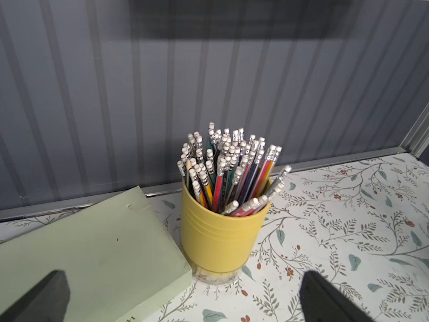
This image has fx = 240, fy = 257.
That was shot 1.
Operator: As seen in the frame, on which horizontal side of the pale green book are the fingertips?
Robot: right
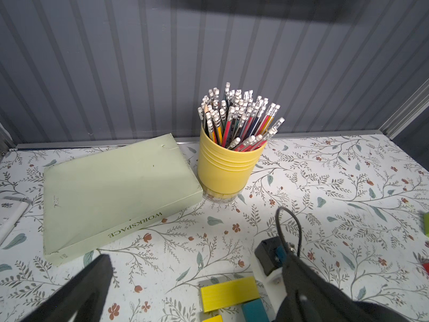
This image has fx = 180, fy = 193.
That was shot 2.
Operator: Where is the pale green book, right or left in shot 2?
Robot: left
